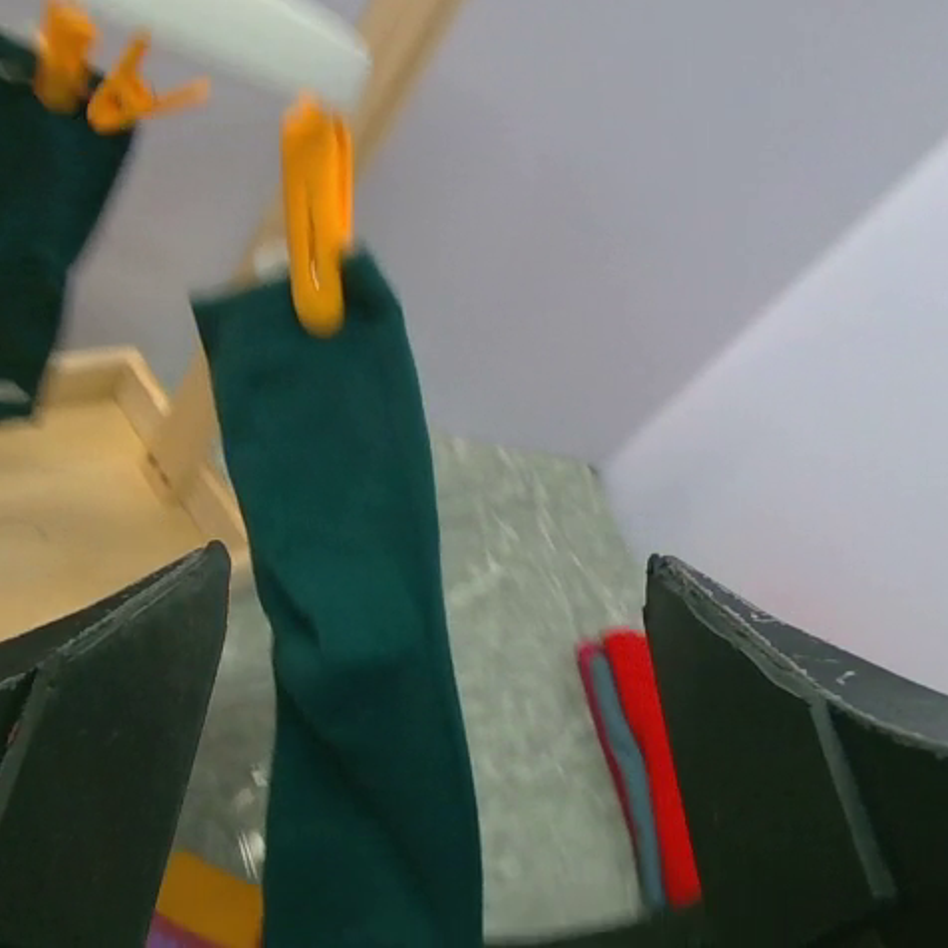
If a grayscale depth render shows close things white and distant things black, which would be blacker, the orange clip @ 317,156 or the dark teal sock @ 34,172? the dark teal sock
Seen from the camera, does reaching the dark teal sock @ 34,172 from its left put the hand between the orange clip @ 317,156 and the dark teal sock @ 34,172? no
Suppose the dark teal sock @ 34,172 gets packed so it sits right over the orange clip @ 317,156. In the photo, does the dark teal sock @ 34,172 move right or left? right
